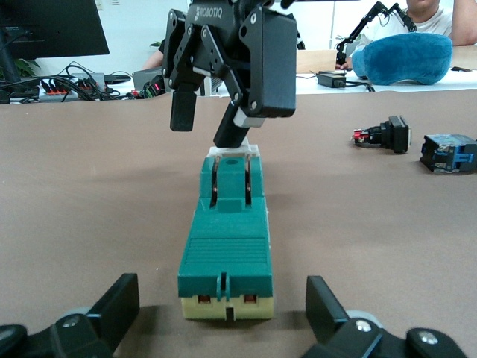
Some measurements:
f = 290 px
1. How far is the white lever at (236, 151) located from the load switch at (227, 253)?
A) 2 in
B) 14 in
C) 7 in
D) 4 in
D)
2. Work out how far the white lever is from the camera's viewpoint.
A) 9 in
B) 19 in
A)
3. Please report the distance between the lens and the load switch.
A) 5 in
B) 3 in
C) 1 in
A)
